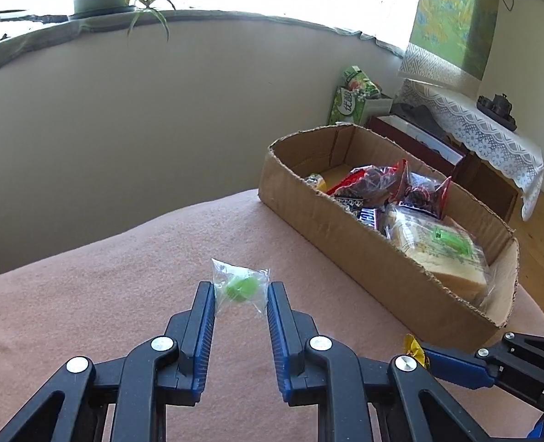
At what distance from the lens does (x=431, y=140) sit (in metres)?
0.83

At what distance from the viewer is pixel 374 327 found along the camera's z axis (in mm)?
205

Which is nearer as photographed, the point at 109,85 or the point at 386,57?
the point at 109,85

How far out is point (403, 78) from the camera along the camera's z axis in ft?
3.23

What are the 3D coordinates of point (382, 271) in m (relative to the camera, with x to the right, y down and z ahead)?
(0.085, 0.038, 0.201)

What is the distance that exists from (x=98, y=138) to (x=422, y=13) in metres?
1.21

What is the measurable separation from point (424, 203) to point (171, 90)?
52.4cm

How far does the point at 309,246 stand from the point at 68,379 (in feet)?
0.74

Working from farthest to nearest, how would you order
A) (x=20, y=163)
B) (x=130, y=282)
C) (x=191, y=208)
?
1. (x=20, y=163)
2. (x=191, y=208)
3. (x=130, y=282)

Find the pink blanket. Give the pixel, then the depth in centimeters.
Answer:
(63, 326), 15.5 centimeters

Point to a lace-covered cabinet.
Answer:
[489,129]

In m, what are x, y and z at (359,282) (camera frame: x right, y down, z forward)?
(0.076, 0.052, 0.230)

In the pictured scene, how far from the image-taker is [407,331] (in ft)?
0.67

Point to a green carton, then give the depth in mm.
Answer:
(352, 96), 789 mm

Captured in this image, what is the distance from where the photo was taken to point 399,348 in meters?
0.19

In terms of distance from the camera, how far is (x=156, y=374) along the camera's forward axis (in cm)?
6.6

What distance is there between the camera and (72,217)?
0.54 metres

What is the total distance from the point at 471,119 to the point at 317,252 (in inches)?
41.20

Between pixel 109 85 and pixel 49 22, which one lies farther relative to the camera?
pixel 49 22

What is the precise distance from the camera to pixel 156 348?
7.5cm
